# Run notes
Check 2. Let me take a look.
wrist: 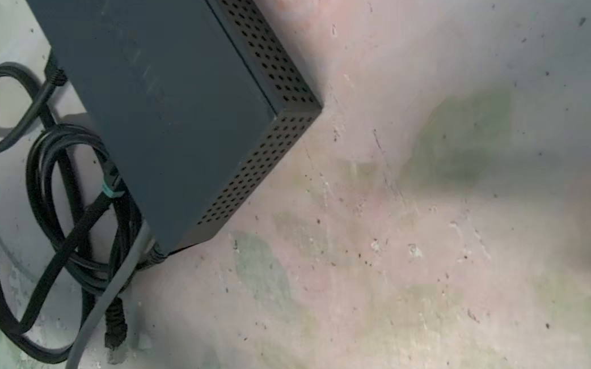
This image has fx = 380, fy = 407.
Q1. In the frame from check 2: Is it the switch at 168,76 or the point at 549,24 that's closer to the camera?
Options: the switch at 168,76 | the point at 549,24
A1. the point at 549,24

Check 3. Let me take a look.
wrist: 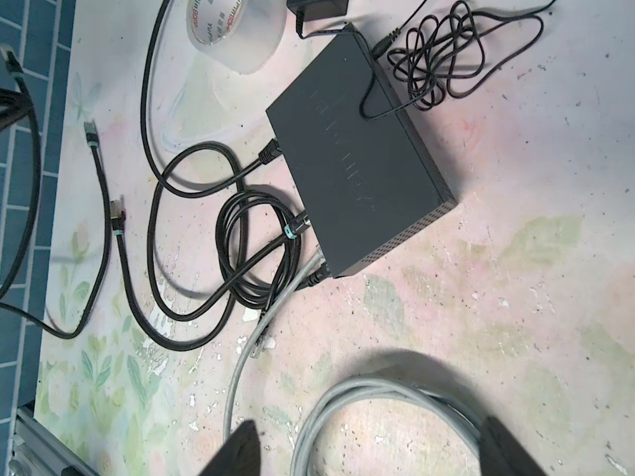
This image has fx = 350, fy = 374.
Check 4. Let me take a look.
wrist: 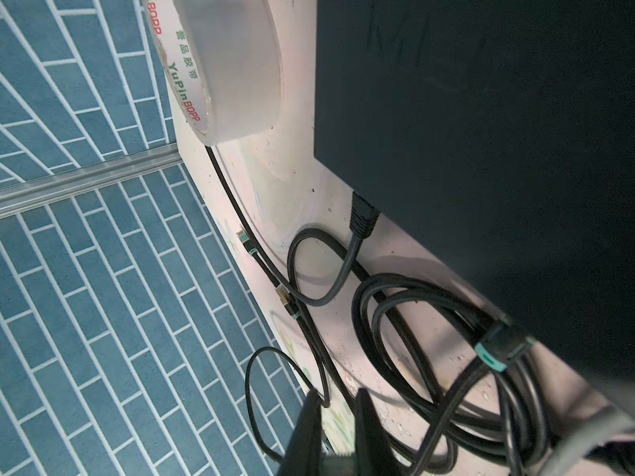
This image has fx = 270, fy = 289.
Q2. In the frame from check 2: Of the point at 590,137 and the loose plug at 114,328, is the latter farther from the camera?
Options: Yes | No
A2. Yes

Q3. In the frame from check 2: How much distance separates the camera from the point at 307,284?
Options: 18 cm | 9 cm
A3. 18 cm

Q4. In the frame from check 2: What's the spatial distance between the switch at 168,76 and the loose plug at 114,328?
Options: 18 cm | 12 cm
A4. 18 cm

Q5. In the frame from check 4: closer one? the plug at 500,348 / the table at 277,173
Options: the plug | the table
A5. the plug

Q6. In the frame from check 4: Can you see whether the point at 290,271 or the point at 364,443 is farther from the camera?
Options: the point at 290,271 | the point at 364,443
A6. the point at 290,271

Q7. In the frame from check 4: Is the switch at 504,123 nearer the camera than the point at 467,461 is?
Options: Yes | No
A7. Yes

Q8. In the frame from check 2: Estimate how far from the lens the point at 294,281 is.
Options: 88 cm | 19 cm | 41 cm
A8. 19 cm

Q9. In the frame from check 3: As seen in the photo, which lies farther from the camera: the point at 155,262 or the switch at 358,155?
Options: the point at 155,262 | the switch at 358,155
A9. the point at 155,262

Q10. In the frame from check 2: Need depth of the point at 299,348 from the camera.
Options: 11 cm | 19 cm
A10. 19 cm

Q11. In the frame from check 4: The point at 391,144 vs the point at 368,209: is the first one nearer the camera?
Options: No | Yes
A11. Yes

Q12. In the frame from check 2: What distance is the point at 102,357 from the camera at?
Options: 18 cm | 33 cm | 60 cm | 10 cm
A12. 33 cm

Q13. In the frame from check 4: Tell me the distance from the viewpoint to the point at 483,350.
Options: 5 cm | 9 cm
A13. 9 cm

